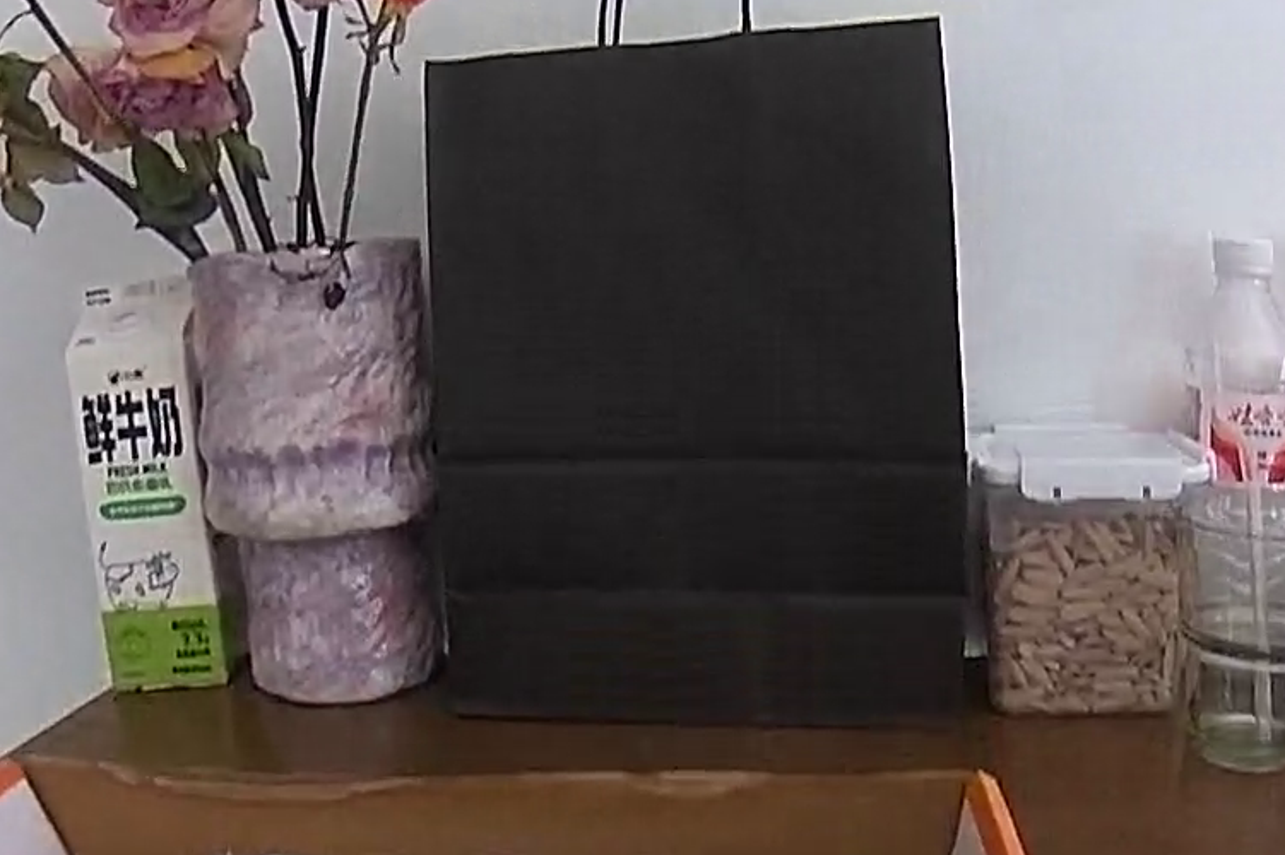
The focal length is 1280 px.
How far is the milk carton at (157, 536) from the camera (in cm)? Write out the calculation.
True span ~ 23.9 cm
Edges: (119, 286), (181, 685)
Span in pixels = sqrt((181 - 119)**2 + (685 - 286)**2) = 404 px
Distance = focal length * true span / span in pixels = 1280 * 23.9 / 404 = 75.7 cm
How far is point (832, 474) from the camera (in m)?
0.582
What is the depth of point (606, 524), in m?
0.622
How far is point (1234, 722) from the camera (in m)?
0.512
